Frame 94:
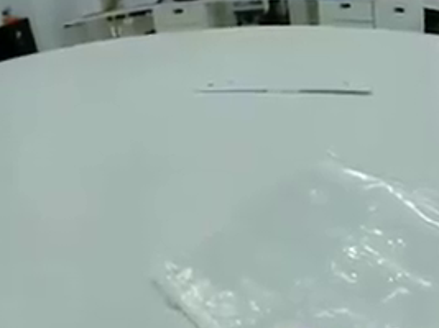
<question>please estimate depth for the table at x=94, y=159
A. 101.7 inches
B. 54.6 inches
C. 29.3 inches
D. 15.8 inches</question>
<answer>D</answer>
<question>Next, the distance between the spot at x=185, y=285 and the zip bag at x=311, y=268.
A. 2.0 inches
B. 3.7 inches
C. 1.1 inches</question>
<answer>B</answer>
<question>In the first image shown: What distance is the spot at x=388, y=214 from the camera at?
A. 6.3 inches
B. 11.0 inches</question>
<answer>B</answer>
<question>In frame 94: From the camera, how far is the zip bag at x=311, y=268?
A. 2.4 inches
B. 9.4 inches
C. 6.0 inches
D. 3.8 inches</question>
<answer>B</answer>
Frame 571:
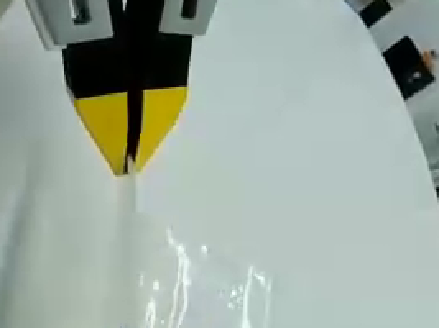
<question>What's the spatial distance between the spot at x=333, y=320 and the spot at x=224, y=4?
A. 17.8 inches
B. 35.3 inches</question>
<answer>A</answer>
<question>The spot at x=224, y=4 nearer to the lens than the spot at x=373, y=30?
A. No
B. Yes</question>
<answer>B</answer>
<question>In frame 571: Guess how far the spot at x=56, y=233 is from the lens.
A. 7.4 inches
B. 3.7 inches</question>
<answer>A</answer>
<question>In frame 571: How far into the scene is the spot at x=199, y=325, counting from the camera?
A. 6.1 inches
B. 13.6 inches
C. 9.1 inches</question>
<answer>C</answer>
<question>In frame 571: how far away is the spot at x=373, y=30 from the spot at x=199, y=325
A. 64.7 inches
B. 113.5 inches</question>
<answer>B</answer>
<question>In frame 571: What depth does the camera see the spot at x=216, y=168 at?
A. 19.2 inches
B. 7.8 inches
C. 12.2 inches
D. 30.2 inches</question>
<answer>C</answer>
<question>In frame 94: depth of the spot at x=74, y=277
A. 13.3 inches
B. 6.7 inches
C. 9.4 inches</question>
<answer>C</answer>
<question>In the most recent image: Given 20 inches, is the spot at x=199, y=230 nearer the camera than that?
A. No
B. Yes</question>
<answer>B</answer>
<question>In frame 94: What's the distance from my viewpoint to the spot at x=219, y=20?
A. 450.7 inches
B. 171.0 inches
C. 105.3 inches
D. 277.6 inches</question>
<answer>C</answer>
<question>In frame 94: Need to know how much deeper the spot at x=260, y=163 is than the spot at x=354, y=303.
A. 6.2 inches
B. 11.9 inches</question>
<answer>A</answer>
